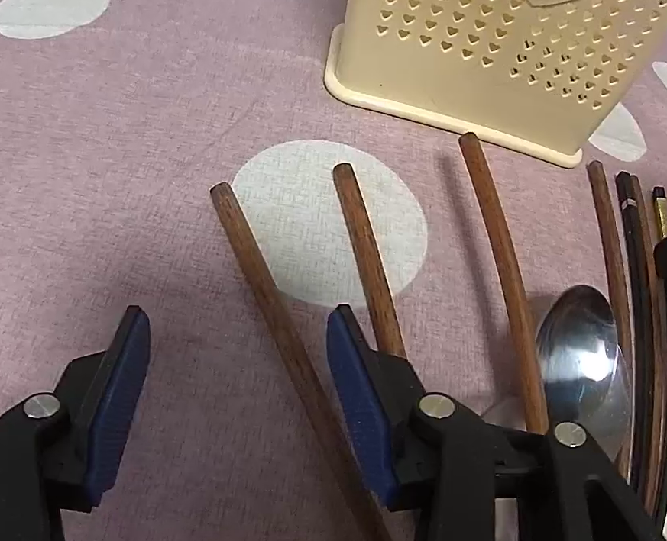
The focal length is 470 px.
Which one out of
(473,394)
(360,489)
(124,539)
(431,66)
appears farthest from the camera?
(431,66)

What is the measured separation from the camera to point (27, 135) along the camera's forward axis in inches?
5.86

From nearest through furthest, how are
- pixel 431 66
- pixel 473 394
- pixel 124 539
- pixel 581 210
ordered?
pixel 124 539
pixel 473 394
pixel 431 66
pixel 581 210

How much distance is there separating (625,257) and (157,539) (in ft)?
0.694

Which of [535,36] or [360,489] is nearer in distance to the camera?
[360,489]

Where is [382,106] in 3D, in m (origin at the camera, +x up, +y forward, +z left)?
(0.069, 0.192, -0.023)

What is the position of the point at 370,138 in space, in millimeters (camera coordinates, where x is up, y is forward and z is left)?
(53, 186, -16)

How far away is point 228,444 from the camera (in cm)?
12.0

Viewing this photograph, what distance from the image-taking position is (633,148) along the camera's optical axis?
23.4 cm

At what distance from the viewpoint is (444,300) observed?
15.8 centimetres

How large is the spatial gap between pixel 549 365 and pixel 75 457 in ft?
0.416

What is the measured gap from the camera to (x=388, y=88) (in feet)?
0.615

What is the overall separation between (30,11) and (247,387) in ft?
0.733

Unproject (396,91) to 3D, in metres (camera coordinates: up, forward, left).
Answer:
(0.074, 0.189, -0.029)

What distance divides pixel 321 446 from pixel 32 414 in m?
0.080

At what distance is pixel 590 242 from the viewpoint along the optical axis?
18.9cm

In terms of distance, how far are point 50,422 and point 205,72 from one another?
16.4 cm

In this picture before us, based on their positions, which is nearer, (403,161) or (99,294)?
(99,294)

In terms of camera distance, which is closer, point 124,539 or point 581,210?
point 124,539

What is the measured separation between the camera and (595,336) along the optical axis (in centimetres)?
13.5

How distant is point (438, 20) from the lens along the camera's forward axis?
156 millimetres

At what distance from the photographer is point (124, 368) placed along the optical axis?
88 millimetres

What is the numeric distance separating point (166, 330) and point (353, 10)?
133 millimetres
